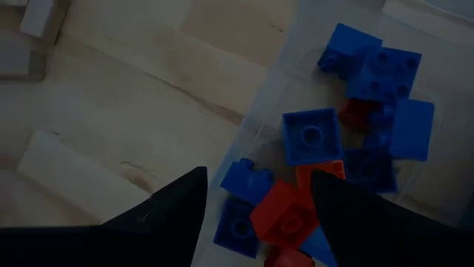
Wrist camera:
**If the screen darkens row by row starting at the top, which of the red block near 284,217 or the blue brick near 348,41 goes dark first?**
The blue brick.

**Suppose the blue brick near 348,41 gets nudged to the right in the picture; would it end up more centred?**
No.

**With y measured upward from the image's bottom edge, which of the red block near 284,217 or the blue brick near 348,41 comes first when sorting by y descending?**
The blue brick.

